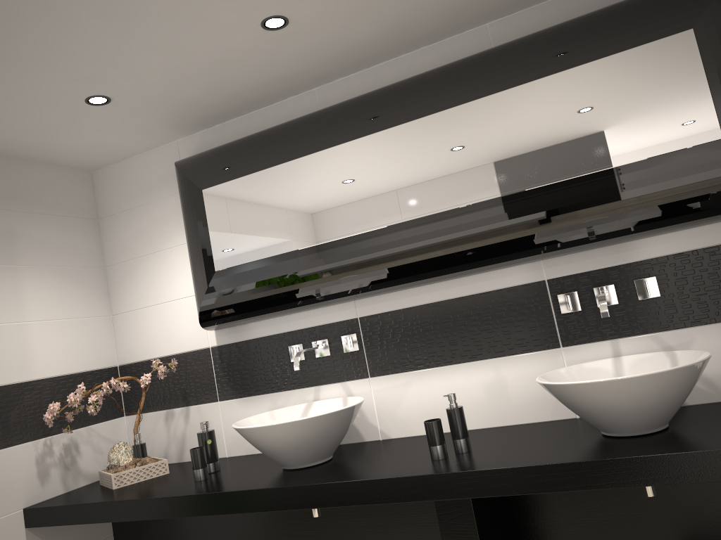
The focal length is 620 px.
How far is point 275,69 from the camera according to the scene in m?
2.74

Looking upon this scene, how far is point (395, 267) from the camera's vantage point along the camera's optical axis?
2579 millimetres

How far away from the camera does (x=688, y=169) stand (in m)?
2.11

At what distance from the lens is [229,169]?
9.51ft

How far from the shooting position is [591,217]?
2.26m

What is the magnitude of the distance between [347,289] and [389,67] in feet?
3.39

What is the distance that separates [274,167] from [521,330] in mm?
1274

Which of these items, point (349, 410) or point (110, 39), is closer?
point (110, 39)

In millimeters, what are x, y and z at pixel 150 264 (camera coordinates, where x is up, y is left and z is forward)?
(-79, 1146, 3401)

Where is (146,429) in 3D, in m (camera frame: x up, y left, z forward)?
(-0.97, 1.16, 3.36)

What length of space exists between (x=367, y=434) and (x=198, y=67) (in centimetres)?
176

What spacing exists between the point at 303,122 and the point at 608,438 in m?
1.76

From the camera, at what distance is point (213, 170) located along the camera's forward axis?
9.65 feet

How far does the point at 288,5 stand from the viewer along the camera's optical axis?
2236mm

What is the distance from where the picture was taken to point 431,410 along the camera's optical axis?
2708mm

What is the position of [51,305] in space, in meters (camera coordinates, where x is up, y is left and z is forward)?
(-0.28, 1.57, 3.16)

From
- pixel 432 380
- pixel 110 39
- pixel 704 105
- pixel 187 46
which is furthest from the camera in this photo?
pixel 432 380

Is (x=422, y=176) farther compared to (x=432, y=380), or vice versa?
(x=432, y=380)

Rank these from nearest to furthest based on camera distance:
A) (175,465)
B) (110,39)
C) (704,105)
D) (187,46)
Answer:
(704,105) → (110,39) → (187,46) → (175,465)

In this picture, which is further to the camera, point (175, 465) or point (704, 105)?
point (175, 465)

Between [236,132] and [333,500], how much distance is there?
1.88 metres

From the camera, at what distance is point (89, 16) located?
81.7 inches

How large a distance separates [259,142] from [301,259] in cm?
59
